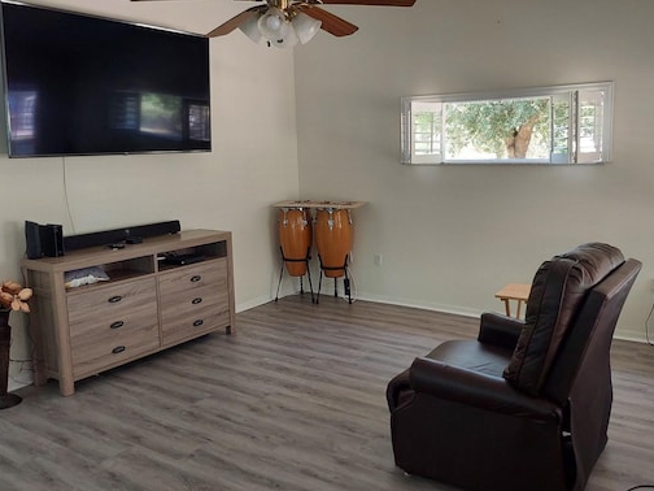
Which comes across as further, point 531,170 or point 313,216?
point 313,216

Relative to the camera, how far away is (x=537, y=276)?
2182 millimetres

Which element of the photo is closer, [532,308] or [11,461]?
[532,308]

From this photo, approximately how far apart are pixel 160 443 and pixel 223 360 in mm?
1171

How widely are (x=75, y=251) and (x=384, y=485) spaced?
102 inches

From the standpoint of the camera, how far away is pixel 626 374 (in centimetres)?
366

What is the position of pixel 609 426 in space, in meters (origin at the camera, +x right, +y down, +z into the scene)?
(1.52, 0.97, 3.02)

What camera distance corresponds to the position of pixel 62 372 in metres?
3.65

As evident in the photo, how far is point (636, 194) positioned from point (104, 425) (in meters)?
3.90

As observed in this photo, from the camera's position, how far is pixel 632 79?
401 cm

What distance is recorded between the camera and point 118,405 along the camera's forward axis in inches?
139

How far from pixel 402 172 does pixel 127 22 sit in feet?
8.55

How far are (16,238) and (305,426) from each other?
7.29 ft

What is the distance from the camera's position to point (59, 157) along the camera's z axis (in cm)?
389

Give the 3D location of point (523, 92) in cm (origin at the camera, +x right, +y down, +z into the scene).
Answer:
(159, -124, 447)

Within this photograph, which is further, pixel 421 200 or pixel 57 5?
pixel 421 200

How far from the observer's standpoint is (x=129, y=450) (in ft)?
9.89

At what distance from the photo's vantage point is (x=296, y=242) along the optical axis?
5.49 m

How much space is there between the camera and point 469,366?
262 centimetres

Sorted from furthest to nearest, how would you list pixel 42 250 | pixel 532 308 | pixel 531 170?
pixel 531 170 > pixel 42 250 > pixel 532 308

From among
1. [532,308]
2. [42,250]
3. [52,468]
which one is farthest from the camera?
[42,250]

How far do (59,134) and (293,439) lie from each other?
242 centimetres

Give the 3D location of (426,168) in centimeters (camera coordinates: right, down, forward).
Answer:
(91, -71, 511)
